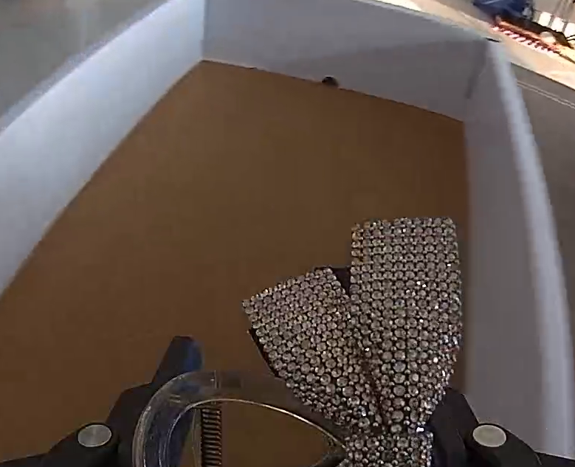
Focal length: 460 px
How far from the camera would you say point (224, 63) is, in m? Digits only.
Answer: 0.452
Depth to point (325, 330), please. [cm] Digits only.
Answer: 9.9
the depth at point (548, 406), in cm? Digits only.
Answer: 14.6
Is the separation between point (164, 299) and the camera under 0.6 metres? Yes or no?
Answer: Yes.
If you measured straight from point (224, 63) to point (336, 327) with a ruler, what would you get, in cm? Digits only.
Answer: 41.2
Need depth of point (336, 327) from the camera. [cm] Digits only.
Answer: 9.9
